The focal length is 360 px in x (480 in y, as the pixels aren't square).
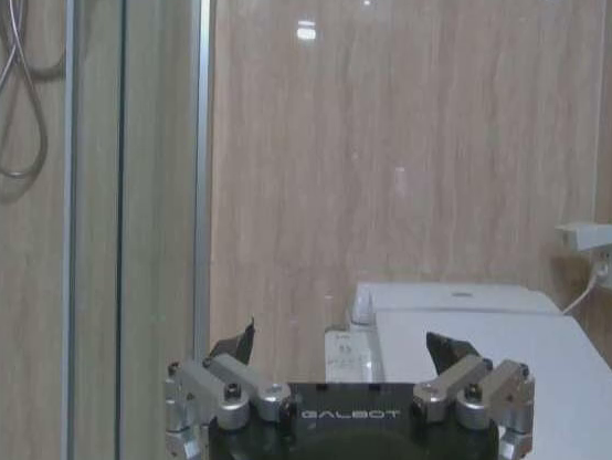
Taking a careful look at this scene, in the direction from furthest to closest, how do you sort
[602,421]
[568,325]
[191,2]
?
[191,2] → [568,325] → [602,421]

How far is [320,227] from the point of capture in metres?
0.899

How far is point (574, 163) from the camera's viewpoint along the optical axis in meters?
0.922

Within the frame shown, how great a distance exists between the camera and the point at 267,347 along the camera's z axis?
87.7cm

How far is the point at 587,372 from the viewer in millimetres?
568

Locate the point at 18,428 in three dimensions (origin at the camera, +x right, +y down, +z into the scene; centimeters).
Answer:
(-72.8, 37.7, 95.4)

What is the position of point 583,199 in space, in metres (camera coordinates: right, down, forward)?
(0.751, -0.061, 0.918)

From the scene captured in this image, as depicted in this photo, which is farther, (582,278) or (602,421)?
(582,278)

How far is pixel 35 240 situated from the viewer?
0.965 metres

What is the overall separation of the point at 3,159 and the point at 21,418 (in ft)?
1.621

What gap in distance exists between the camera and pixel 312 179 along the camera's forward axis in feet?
2.962

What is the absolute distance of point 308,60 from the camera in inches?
36.32

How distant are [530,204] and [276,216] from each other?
0.675m

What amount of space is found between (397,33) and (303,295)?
1.871ft

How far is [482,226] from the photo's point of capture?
91.5 cm

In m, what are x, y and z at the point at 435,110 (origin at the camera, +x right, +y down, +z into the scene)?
(0.342, -0.236, 0.925)

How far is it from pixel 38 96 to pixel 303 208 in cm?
72.7

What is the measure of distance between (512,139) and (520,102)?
83 millimetres

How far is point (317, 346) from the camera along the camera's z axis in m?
0.895

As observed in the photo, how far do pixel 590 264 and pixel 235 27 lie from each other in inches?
40.63

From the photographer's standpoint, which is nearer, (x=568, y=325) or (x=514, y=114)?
(x=568, y=325)

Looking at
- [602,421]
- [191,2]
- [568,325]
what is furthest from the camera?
[191,2]
